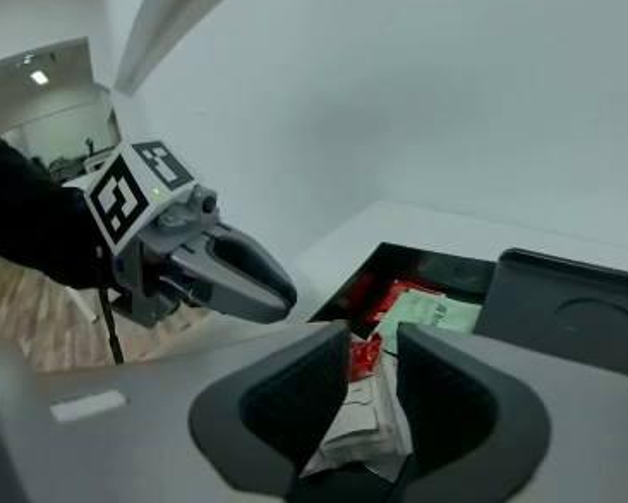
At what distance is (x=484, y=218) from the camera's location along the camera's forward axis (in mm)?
367

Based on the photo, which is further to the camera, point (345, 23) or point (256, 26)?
point (256, 26)

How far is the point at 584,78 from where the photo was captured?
15.9 centimetres

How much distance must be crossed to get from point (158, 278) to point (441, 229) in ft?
1.227

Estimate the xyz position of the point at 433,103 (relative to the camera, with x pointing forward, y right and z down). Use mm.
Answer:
(334, 183, -232)

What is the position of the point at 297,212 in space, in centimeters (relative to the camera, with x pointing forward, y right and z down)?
(80.1, -5.2, -12.0)

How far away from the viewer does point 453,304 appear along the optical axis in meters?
0.243

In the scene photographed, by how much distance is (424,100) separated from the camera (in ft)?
1.121

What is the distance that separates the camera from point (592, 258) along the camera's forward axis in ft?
0.748

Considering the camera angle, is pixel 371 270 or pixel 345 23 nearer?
pixel 371 270

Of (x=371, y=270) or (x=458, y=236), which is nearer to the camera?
(x=371, y=270)

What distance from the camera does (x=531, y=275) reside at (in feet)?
0.553

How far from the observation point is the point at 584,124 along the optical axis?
189mm

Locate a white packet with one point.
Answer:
(364, 423)

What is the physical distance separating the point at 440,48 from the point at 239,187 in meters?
0.920

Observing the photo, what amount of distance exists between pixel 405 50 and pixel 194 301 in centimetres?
44.1

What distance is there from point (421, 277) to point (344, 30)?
1.503 feet

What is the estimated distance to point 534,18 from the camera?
0.532ft
